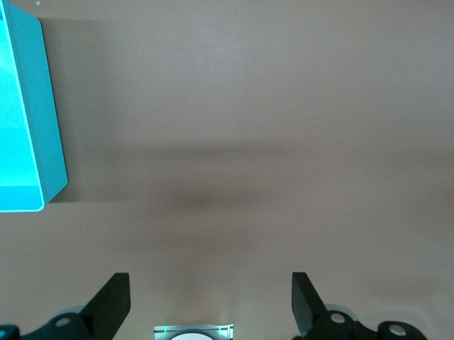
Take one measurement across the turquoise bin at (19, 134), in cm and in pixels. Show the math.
Actual span ≈ 31.5 cm
Edge pixels: (33, 17), (33, 211)
Apparent span = 211 - 17 = 194 px
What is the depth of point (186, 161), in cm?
55.3
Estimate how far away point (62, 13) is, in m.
0.461
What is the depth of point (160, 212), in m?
0.583
